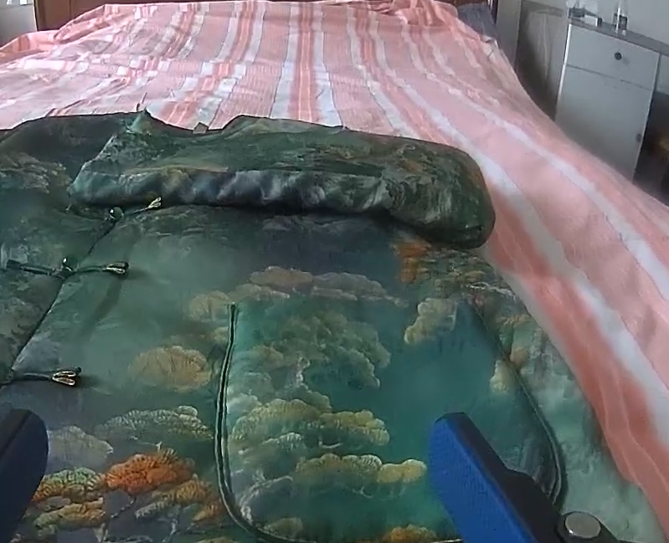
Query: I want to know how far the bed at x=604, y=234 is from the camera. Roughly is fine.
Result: 49 centimeters
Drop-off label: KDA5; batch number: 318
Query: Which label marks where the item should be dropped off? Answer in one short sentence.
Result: The item should be dropped off at KDA5.
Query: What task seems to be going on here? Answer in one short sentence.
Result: The gripper seems to be folding or handling a garment laid out flat.
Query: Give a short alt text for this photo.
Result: Green patterned garment on a striped bed
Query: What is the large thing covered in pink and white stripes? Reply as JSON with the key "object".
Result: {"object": "bed"}
